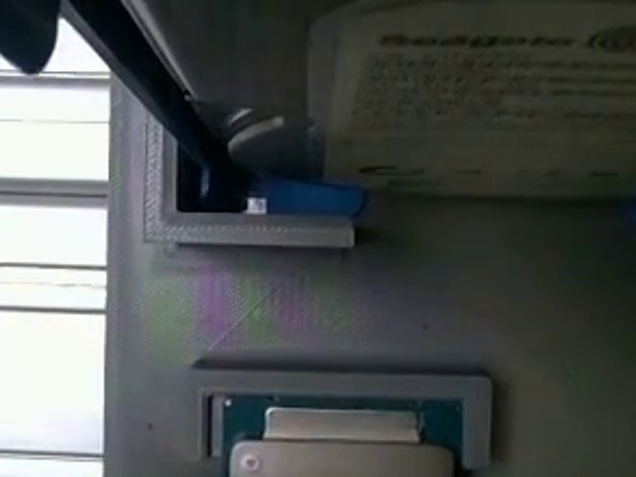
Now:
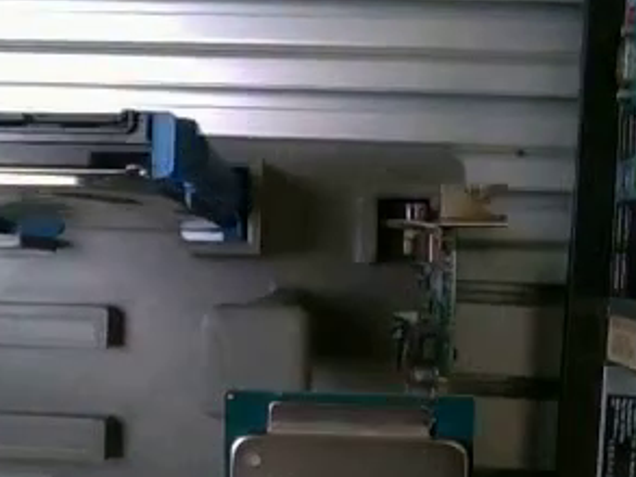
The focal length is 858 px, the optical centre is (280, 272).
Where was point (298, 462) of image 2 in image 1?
moved
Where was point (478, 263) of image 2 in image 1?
out of view
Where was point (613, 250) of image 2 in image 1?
out of view
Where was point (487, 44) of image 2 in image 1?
out of view
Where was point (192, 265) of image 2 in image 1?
out of view
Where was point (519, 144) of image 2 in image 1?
out of view
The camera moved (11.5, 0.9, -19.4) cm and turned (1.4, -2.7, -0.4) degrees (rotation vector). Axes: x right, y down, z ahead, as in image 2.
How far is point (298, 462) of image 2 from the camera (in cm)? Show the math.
In image 1: it moved, so can't triangulate
Depth by eye ≈ 13.7 cm
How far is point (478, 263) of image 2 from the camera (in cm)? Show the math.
In image 1: out of view, so can't triangulate
Depth by eye ≈ 36.0 cm
